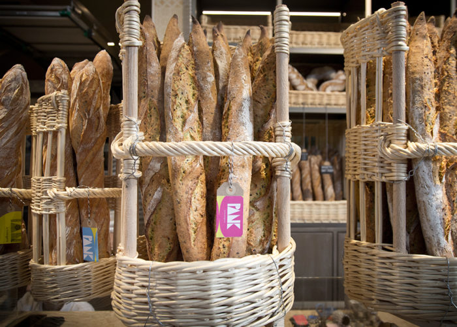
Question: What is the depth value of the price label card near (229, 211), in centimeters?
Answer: 80.3

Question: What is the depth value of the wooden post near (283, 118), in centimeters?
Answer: 85.7

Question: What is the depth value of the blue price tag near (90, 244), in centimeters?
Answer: 106.5

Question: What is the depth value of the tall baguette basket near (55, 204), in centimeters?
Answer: 106.4

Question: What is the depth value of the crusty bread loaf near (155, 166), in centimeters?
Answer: 91.5

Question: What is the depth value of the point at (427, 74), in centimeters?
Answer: 96.1

